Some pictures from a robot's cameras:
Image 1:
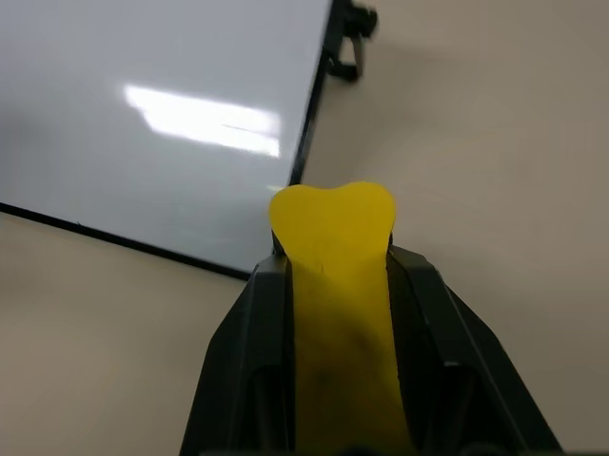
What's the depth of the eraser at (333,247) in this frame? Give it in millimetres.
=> 94 millimetres
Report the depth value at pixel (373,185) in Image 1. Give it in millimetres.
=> 103 millimetres
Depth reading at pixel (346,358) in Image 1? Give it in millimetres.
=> 84 millimetres
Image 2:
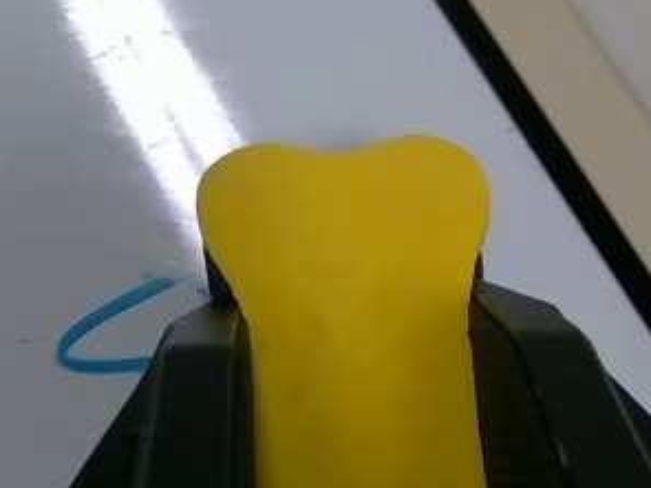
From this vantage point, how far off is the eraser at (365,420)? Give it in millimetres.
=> 88 millimetres
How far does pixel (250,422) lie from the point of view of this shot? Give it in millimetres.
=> 82 millimetres
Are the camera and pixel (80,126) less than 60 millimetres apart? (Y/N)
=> N
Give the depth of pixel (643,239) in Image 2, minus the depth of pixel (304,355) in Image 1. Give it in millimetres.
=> 39 millimetres
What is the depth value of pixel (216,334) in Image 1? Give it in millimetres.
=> 68 millimetres
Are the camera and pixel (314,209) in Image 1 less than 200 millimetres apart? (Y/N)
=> Y
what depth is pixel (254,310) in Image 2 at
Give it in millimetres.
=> 94 millimetres
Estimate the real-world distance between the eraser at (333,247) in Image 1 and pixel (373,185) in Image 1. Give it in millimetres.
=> 22 millimetres
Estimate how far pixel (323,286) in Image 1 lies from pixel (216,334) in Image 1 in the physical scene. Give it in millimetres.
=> 30 millimetres
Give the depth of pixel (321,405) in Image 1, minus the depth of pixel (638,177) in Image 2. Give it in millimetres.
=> -45 millimetres
